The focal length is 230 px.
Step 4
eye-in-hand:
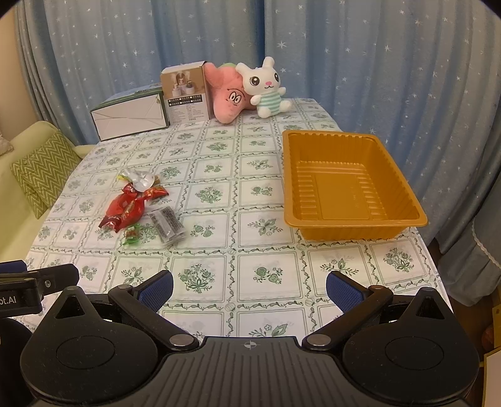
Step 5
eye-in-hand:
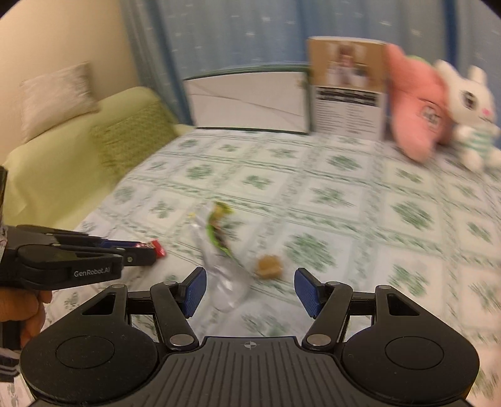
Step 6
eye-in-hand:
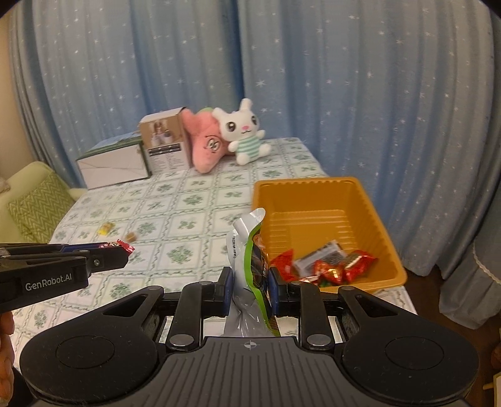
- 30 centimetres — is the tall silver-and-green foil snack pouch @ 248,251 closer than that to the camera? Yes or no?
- Yes.
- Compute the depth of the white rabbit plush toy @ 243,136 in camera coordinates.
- 66.0 centimetres.
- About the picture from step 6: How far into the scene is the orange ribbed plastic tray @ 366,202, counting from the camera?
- 39.1 centimetres.
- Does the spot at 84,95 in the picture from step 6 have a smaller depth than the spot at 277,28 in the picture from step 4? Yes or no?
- No.
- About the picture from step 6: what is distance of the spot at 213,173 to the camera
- 68.4 centimetres.
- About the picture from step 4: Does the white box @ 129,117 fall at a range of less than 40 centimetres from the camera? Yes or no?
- No.
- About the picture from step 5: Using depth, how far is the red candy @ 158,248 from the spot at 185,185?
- 12.8 centimetres.
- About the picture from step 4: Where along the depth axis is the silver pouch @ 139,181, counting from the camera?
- 47.2 centimetres.
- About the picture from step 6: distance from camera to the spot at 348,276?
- 31.4 centimetres.
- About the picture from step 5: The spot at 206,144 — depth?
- 44.7 centimetres.
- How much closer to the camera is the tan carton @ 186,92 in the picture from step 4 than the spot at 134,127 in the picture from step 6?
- 33.5 centimetres.
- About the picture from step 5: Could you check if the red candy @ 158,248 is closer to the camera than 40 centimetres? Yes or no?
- Yes.
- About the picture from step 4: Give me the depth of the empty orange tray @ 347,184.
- 44.5 centimetres.
